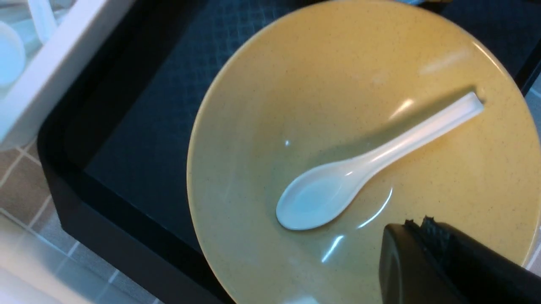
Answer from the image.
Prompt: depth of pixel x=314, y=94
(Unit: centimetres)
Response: Depth: 27.5 cm.

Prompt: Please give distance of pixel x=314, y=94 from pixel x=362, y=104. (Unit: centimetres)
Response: It comes to 3.6 cm.

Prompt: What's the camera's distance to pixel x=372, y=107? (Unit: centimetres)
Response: It's about 27.8 cm away.

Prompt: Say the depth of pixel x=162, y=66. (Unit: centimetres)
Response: About 31.0 cm from the camera.

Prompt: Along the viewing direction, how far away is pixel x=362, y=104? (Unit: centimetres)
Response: Around 27.8 cm.

